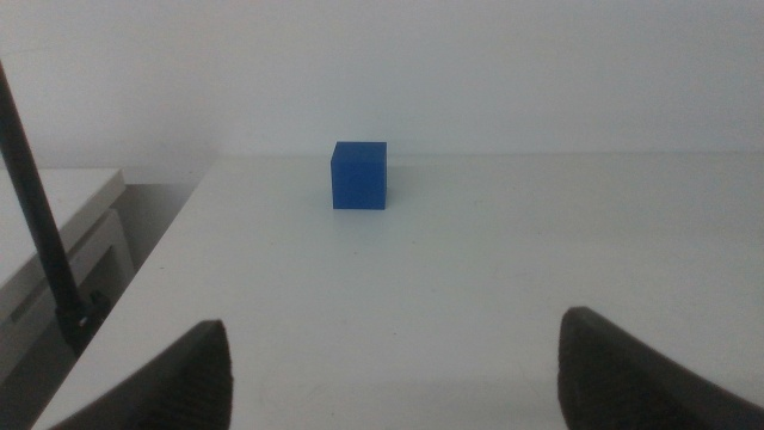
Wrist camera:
How far past the fingertips, in the pointing direction, is the blue cube near (359, 159)? A rough figure will do. Say it as you would aloud.
Answer:
thirty-nine centimetres
What distance separates the black pole near (80, 317) from the camera? A rough figure will do. Say it as you would aloud.
Answer:
forty-six centimetres
Left or right: which way must the jaws travel to line up with the black pole near (80, 317)?
Answer:
left
